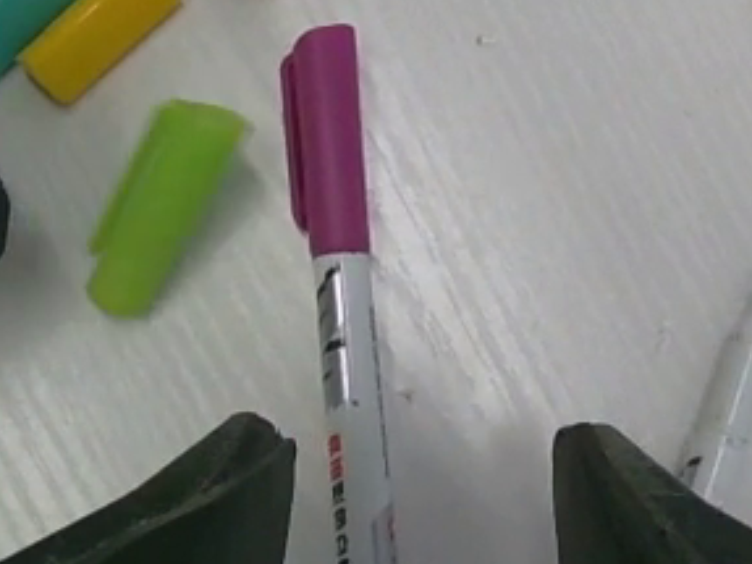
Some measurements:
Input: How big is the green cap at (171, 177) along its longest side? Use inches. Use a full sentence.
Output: The physical length of the green cap at (171, 177) comes to roughly 1.6 in.
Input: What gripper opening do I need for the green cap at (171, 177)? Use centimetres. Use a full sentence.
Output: The green cap at (171, 177) is approximately 1.4 cm in width.
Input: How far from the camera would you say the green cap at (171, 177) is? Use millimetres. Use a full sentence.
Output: The depth of the green cap at (171, 177) is 172 mm.
